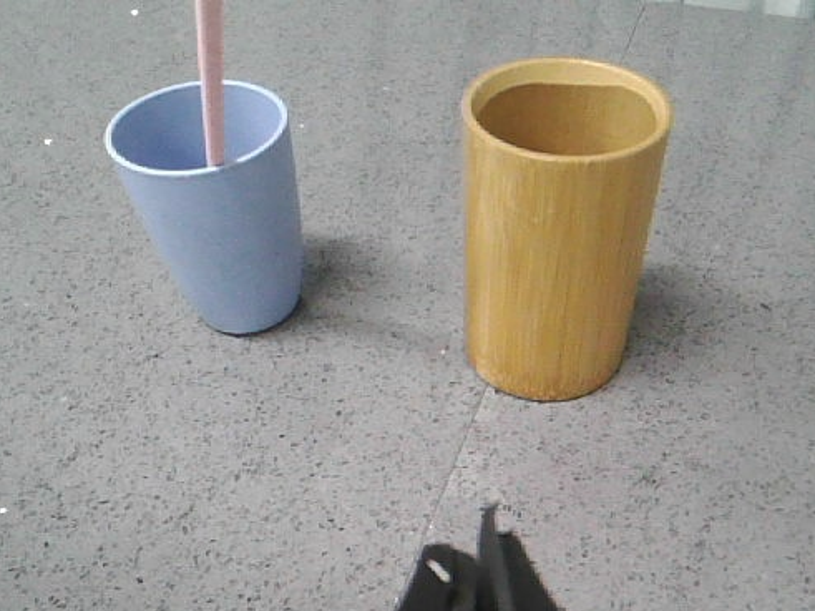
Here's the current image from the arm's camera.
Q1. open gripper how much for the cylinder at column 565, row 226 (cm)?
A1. roughly 7.6 cm

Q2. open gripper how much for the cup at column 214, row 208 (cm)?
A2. roughly 7.3 cm

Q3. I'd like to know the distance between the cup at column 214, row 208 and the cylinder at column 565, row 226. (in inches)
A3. roughly 5.9 in

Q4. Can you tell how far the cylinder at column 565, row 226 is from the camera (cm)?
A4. roughly 31.5 cm

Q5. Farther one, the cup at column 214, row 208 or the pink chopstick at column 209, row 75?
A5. the cup

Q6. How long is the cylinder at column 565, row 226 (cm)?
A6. roughly 15.0 cm

